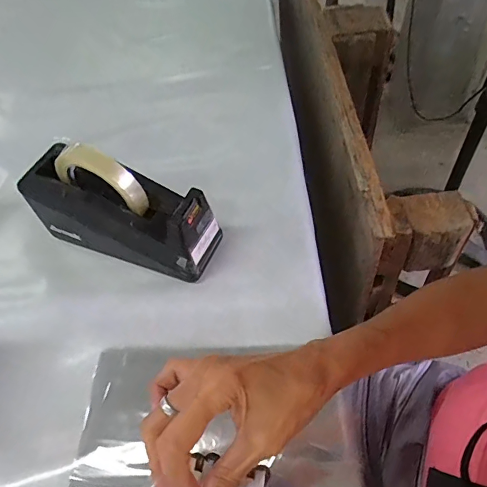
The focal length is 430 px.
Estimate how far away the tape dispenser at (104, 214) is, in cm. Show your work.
Opposite edges: (23, 175), (217, 249)
Physical size: about 23.0 cm
Apparent size = sqrt((217 - 23)^2 + (249 - 175)^2) = 208 px
Depth = focal length * physical size / apparent size = 430 * 23.0 / 208 = 47.5 cm
